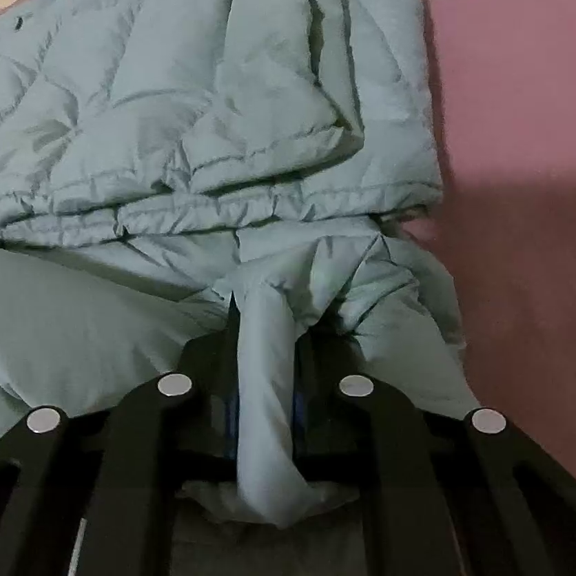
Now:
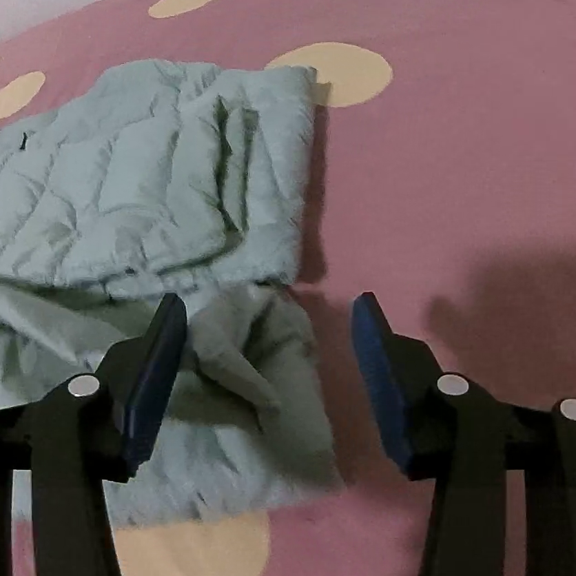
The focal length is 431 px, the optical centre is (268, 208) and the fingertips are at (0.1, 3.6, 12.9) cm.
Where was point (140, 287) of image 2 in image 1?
[176, 216]
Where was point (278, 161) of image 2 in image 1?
[393, 34]
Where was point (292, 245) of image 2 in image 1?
[432, 156]
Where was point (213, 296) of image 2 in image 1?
[303, 239]
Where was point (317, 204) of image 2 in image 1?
[439, 108]
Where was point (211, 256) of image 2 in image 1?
[308, 166]
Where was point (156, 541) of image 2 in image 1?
out of view
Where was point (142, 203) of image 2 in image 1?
[178, 87]
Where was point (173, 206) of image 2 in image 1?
[229, 89]
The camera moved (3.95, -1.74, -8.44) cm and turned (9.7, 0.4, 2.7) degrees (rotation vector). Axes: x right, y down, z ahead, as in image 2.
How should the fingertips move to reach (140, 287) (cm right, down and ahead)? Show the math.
Same point in image 1: (176, 216)
Lens distortion: too large to triangulate
Estimated depth ≈ 22.7 cm
Right of the camera ≈ -7.1 cm
Down from the camera ≈ 4.3 cm
Offset = (right, down, depth) − fingertips = (-7.1, 4.3, 22.7) − (0.1, 3.6, 12.9) = (-7.2, 0.7, 9.8) cm
Between the fingers? no
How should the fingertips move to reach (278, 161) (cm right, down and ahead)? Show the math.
Same point in image 1: (393, 34)
Lens distortion: large, but it has little effect on this depth
Without the rotation = (393, 34) rotated by (-9.7, -0.4, -2.7) degrees = (377, 109)
Shift in x = 377 − 278 = 99 px
Pixels from centre = 377 − 268 = 109 px
Depth = (focal length × move right − pixels from centre × move ahead) ÷ shift = (431 × 3.95 − 109 × (-8.44)) ÷ 99 = (1702.45 − (-919.96)) ÷ 99 = 2622.41 ÷ 99 = 26.5 cm
Right of the camera = (x − centre x) × depth ÷ focal length = (278 − 268) × 26.5 ÷ 431 = 0.6 cm
Down from the camera = (y − centre y) × depth ÷ focal length = (161 − 208) × 26.5 ÷ 431 = -2.9 cm
Offset = (right, down, depth) − fingertips = (0.6, -2.9, 26.5) − (0.1, 3.6, 12.9) = (0.5, -6.5, 13.6) cm
Between the fingers? no
